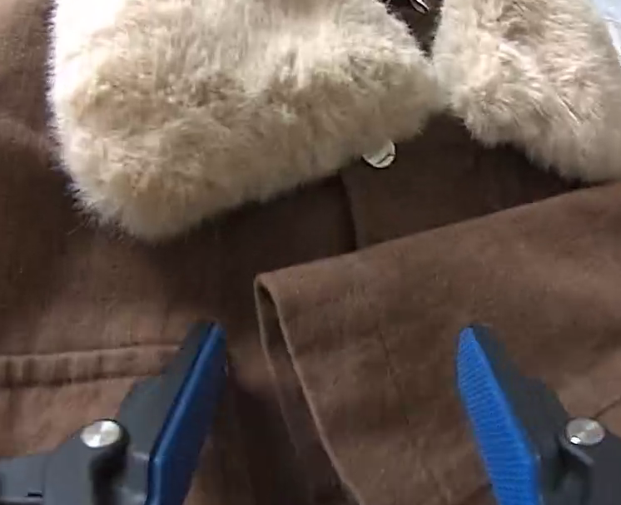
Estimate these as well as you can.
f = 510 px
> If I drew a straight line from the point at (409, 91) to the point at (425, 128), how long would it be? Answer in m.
0.021
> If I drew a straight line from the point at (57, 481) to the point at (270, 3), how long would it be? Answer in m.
0.129
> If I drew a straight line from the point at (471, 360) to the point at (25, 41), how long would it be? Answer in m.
0.156
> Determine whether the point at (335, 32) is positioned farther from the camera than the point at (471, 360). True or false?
true
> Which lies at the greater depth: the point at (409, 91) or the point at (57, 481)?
point at (409, 91)
